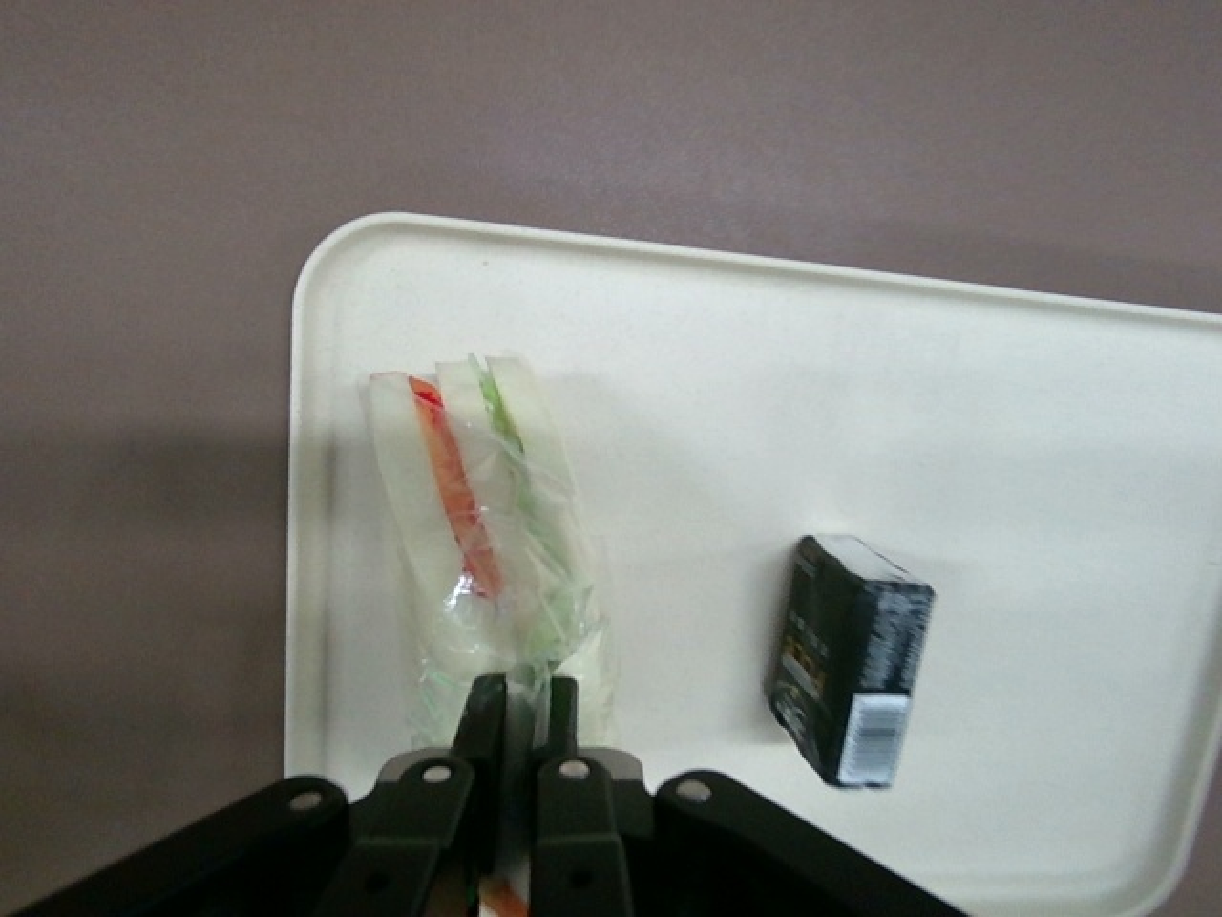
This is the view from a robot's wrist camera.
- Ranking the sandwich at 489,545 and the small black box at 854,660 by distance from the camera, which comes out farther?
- As for the sandwich at 489,545 and the small black box at 854,660, the farther away is the small black box.
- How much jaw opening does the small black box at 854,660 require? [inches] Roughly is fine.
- The real width of the small black box at 854,660 is roughly 2 in.
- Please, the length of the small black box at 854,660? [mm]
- Physically, the small black box at 854,660 is about 83 mm in length.
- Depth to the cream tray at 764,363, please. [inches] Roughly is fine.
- From the viewpoint of this photo, the cream tray at 764,363 is 11 in away.
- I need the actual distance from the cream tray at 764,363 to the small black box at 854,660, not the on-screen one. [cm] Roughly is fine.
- The direct distance between the cream tray at 764,363 and the small black box at 854,660 works out to 11 cm.
